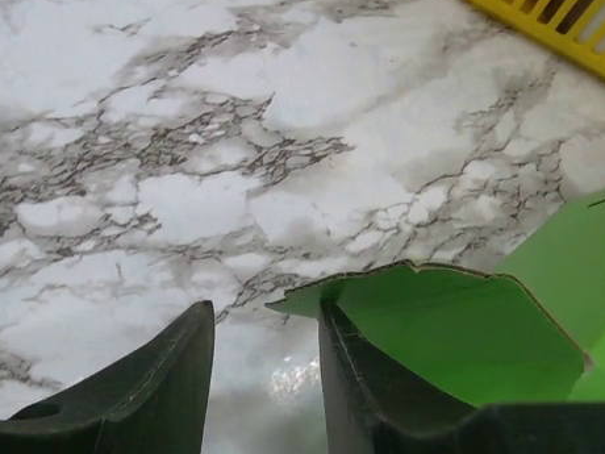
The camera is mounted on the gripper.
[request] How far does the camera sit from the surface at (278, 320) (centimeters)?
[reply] I'd estimate 25cm.
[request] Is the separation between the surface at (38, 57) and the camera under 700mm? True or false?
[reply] true
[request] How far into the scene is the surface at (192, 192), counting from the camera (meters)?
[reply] 0.27m or so.
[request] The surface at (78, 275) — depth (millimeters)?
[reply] About 242mm.
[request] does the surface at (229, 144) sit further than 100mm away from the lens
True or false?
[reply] true
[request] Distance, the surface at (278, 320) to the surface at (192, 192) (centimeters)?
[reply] Just about 8cm.
